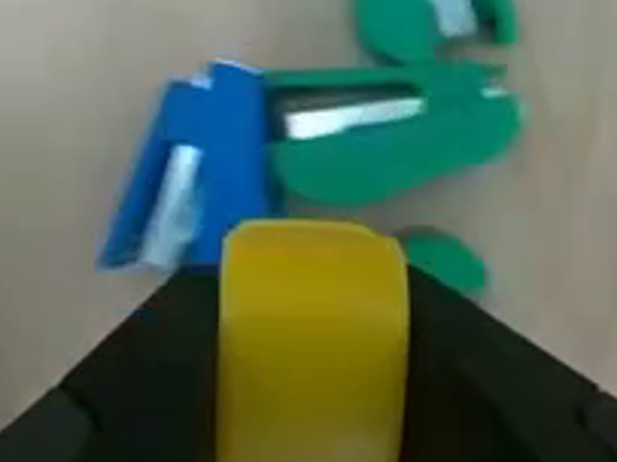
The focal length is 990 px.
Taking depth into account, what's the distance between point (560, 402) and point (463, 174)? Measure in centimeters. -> 9.8 centimeters
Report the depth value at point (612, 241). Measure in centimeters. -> 17.2 centimeters
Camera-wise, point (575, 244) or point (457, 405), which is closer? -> point (457, 405)
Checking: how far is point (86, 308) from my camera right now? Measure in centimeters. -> 17.7 centimeters
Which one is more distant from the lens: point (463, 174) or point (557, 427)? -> point (463, 174)
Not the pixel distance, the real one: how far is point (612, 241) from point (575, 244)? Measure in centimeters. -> 0.6 centimeters
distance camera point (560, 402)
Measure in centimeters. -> 7.6 centimeters
